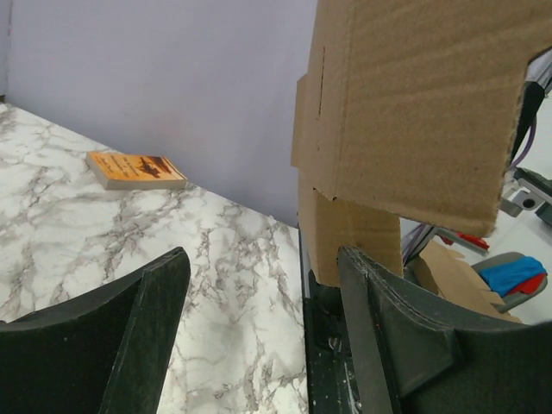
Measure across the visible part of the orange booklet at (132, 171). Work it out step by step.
Actual size ~ 18.1 cm
Edges: (92, 170), (182, 174)
Apparent size = sqrt((182 - 92)**2 + (174 - 170)**2) = 90 px
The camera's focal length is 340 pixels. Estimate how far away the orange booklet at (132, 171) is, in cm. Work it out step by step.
Depth = focal length * actual size / apparent size = 340 * 18.1 / 90 = 68.4 cm
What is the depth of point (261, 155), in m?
0.813
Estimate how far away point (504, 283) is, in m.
1.757
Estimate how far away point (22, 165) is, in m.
0.578
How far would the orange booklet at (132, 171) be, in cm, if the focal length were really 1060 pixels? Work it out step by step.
Depth = focal length * actual size / apparent size = 1060 * 18.1 / 90 = 213.2 cm
